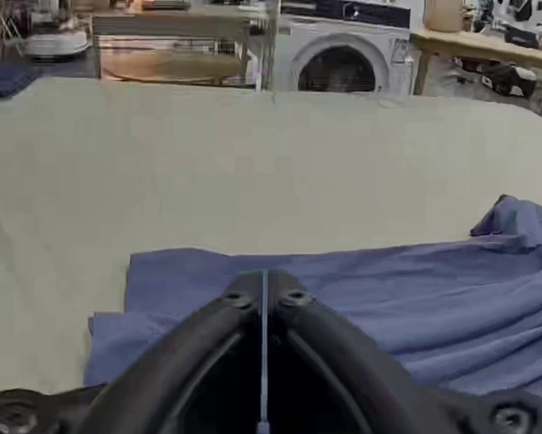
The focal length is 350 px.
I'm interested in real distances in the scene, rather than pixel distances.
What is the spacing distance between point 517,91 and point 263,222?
4.443m

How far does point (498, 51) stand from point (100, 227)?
173.7cm

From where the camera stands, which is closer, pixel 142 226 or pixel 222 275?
pixel 222 275

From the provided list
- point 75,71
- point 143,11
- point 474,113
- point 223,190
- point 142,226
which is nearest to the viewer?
point 142,226

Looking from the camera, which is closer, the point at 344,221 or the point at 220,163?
the point at 344,221

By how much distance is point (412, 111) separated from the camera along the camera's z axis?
35.84 inches

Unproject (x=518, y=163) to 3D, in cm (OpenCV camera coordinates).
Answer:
(55.6, -8.5, 67.6)

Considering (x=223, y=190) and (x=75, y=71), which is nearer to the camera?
(x=223, y=190)

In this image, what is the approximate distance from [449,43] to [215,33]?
104.5 centimetres

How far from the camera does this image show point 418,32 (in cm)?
136.2

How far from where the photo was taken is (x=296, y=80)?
138.6cm

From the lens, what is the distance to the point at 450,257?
404mm

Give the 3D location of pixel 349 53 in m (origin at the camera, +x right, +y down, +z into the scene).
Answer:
(0.339, -0.667, 1.343)

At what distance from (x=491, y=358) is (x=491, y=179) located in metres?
0.435

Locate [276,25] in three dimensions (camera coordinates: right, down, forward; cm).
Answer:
(2.7, -73.6, 123.1)

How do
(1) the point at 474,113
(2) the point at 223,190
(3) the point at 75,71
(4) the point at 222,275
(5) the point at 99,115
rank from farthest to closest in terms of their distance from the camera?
1. (3) the point at 75,71
2. (1) the point at 474,113
3. (5) the point at 99,115
4. (2) the point at 223,190
5. (4) the point at 222,275

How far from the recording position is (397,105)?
0.944 metres

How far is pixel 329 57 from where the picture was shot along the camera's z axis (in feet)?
4.418

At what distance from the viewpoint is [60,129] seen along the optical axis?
1.983ft

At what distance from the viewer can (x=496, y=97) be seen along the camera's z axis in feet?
11.254

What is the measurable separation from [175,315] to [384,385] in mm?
278

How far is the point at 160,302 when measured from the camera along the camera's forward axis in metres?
0.332

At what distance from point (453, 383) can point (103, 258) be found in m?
0.368
